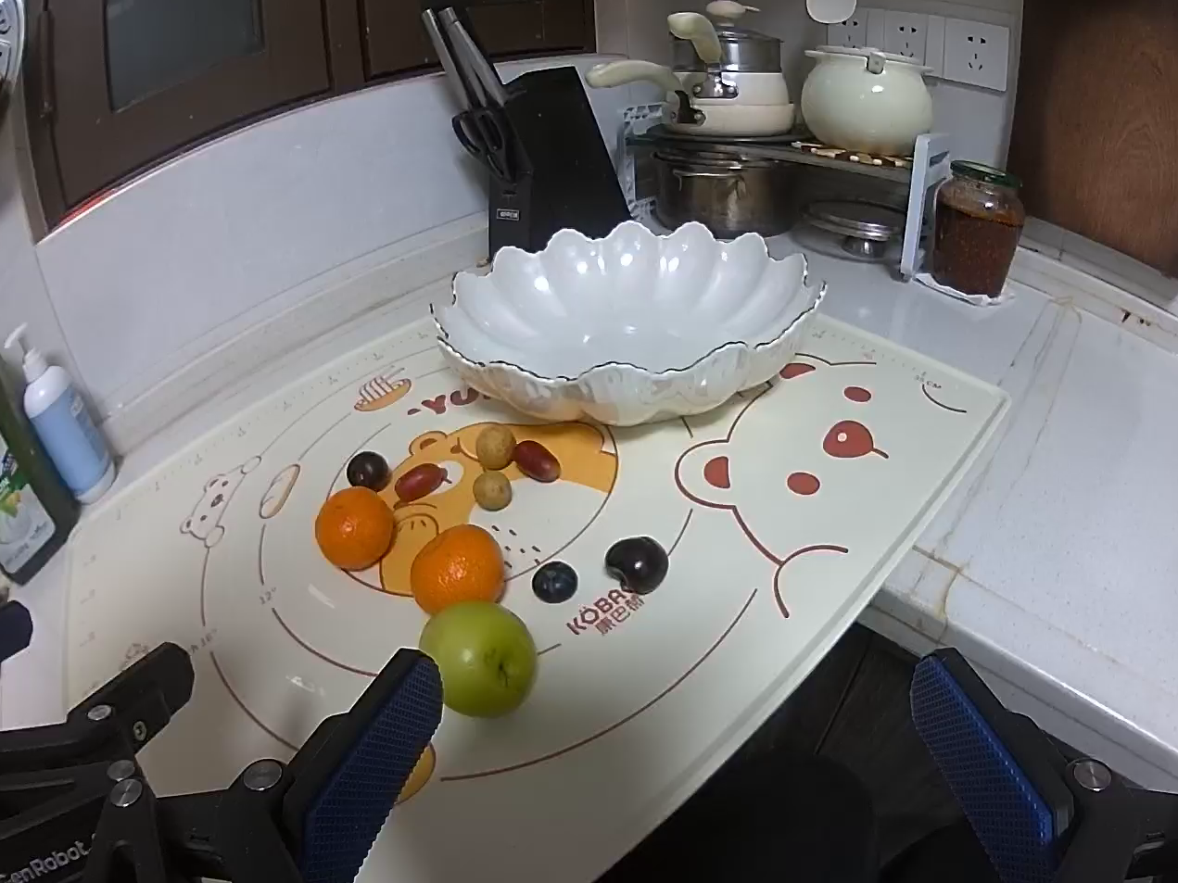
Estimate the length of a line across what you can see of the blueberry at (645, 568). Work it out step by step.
True span ≈ 2.8 cm
Opposite edges: (616, 543), (661, 582)
Span in pixels = sqrt((661 - 616)^2 + (582 - 543)^2) = 60 px
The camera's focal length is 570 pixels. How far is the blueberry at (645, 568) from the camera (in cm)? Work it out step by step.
Depth = focal length * true span / span in pixels = 570 * 2.8 / 60 = 26.6 cm
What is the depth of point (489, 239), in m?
0.614
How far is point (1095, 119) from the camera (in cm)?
41.5
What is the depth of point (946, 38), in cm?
49.1
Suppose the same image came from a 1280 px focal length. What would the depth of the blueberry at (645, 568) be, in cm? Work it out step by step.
Depth = focal length * true span / span in pixels = 1280 * 2.8 / 60 = 59.7 cm
